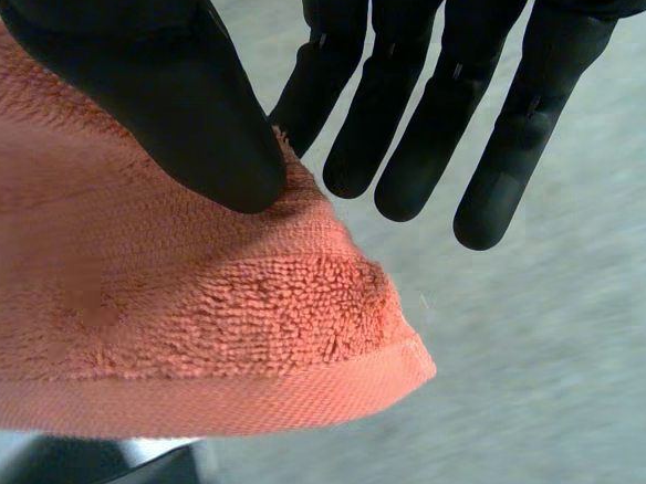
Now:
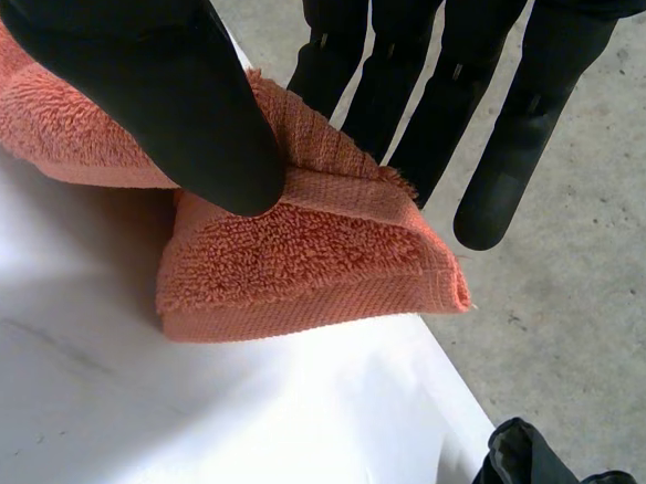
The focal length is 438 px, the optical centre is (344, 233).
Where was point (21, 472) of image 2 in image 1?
out of view
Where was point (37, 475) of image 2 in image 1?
out of view
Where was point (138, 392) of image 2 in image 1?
out of view
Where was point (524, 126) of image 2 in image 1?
on the gripper
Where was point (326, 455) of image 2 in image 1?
out of view
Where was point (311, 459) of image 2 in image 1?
out of view
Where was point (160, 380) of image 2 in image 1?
out of view
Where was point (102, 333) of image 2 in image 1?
out of view
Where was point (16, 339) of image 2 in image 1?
out of view
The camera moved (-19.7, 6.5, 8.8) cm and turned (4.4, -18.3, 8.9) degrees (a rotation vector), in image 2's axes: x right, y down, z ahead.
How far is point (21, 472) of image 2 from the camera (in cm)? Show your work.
Same point in image 1: out of view, so can't triangulate
Depth ≈ 12.7 cm
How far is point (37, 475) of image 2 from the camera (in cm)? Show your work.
Same point in image 1: out of view, so can't triangulate
Depth ≈ 12.9 cm
